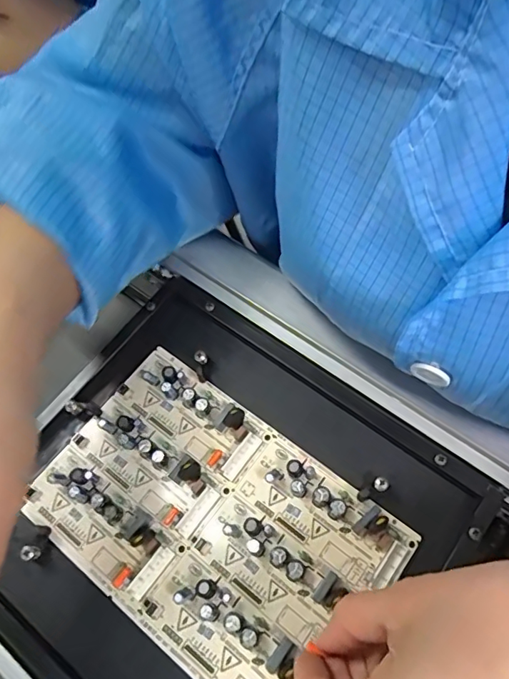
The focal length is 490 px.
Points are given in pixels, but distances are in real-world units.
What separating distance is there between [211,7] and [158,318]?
0.188 m

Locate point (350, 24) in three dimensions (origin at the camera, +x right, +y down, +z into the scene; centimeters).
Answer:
(3.8, -12.3, 19.6)

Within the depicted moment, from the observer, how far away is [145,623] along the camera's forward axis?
27.2 cm

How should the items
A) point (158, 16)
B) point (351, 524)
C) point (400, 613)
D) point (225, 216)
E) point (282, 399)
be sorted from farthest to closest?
point (225, 216)
point (282, 399)
point (351, 524)
point (158, 16)
point (400, 613)

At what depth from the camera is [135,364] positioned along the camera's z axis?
0.345m

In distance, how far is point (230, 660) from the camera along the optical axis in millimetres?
263

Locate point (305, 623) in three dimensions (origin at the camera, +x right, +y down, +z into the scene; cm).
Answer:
(2.8, 15.8, 26.8)

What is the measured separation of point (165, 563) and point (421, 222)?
0.759 ft

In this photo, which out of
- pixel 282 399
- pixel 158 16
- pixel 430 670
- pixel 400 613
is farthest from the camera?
pixel 282 399

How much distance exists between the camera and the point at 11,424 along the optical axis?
0.650 feet

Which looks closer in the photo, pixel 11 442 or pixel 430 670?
pixel 430 670

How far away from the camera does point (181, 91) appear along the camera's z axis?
0.277 metres

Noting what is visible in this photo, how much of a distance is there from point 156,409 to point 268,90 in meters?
0.204

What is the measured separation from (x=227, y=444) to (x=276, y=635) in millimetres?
112

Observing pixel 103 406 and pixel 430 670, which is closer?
pixel 430 670

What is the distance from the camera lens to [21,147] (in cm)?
26.1

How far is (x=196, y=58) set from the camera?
0.253 meters

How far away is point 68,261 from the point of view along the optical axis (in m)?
0.255

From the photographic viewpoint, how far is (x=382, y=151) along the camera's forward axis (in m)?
0.217

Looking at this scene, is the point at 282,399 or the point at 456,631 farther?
the point at 282,399

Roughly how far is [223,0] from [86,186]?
0.363 ft

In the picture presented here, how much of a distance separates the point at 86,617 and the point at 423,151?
306mm

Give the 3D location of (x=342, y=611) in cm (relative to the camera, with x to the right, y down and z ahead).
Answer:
(4.0, 12.5, 22.1)
